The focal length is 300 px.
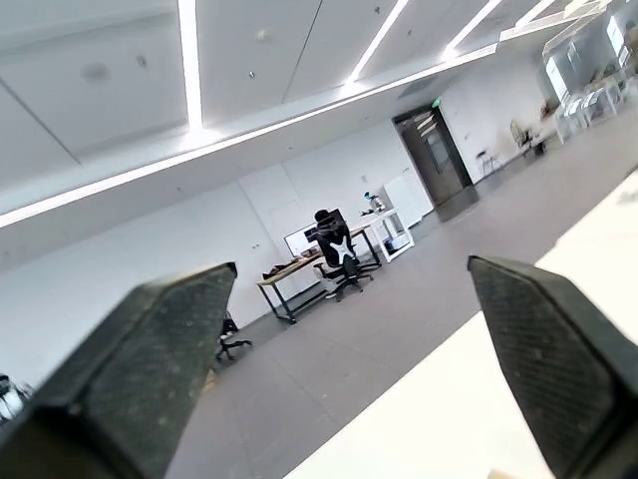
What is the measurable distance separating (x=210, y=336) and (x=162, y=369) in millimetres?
19

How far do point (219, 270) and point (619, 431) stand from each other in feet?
0.299

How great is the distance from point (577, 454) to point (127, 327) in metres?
0.086

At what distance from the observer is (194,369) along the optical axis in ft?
0.231

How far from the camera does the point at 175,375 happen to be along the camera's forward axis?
0.209ft

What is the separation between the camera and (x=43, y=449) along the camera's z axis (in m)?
0.042

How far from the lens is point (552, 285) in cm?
6.5

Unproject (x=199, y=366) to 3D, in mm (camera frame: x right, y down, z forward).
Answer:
(-32, 27, 73)

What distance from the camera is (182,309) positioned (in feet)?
0.223

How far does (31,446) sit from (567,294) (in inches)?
3.73

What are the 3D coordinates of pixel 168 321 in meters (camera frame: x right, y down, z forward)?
(-0.034, 0.014, 0.063)

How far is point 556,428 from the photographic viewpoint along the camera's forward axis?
6.1 centimetres

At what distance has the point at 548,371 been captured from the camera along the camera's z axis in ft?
0.206

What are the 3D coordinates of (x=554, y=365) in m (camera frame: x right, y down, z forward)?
(0.045, 0.022, 0.061)

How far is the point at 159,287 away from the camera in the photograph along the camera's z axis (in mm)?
66

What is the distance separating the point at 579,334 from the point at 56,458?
0.287ft

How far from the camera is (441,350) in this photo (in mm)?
489
